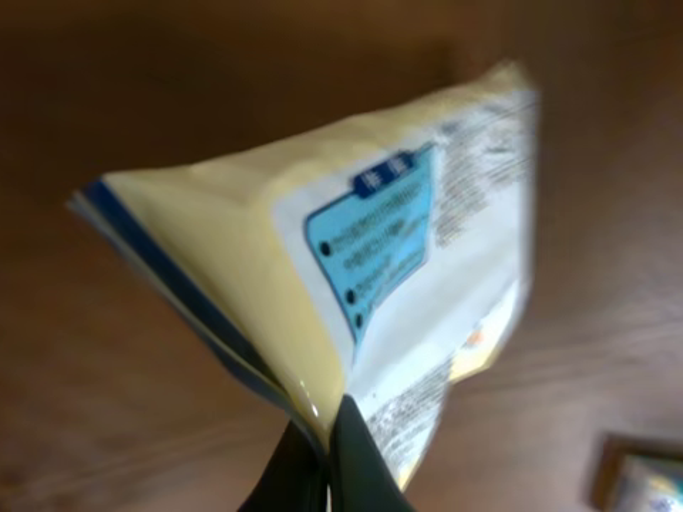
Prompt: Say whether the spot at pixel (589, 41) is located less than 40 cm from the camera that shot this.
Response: yep

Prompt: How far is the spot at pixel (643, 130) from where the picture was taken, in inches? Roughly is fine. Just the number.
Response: 10

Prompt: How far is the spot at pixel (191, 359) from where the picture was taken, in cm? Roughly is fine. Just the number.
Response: 27

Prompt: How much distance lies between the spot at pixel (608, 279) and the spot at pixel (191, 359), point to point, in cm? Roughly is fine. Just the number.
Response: 25

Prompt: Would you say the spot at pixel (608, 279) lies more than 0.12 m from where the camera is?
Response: yep

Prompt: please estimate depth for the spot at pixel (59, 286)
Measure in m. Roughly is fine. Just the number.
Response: 0.25

